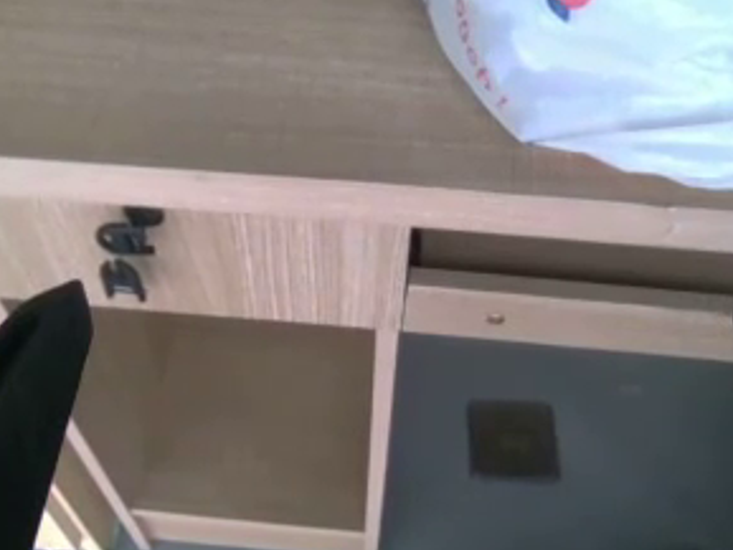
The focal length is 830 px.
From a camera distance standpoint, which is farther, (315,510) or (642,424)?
(642,424)

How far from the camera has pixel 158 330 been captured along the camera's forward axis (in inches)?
38.49

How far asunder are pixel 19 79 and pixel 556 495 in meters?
0.84

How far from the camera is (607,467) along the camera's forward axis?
1.09 metres

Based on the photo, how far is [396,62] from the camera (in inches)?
18.18

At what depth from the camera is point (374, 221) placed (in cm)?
42.3

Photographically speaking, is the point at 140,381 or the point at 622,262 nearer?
the point at 622,262

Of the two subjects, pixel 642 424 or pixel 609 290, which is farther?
pixel 642 424

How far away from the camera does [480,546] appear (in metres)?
1.01

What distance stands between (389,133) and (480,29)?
2.59 inches

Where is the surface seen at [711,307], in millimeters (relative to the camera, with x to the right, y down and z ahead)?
(201, 20, 498)

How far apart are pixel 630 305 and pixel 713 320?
5.2cm

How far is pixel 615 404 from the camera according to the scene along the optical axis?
1.15m

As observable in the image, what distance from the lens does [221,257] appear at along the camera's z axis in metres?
0.48

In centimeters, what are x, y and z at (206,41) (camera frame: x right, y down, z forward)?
(-8.8, -12.7, 46.9)

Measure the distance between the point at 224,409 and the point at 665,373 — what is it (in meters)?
0.62

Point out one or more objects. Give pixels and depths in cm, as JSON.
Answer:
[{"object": "bag", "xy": [665, 21], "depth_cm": 35.5}]

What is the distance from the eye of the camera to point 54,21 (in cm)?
47.6
